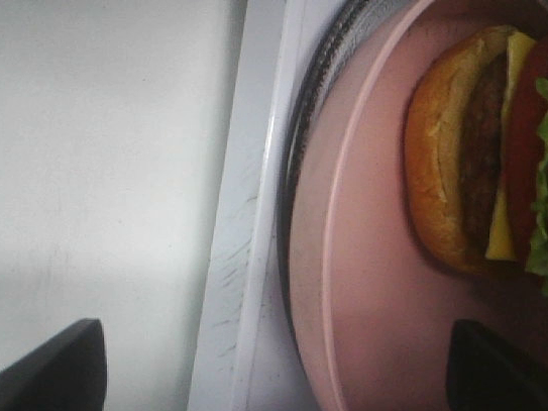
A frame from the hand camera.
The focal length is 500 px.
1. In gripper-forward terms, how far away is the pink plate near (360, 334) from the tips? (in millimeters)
70
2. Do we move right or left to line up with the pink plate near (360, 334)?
right
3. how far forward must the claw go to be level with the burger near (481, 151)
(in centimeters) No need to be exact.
8
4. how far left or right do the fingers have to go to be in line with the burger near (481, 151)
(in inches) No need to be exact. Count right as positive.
3
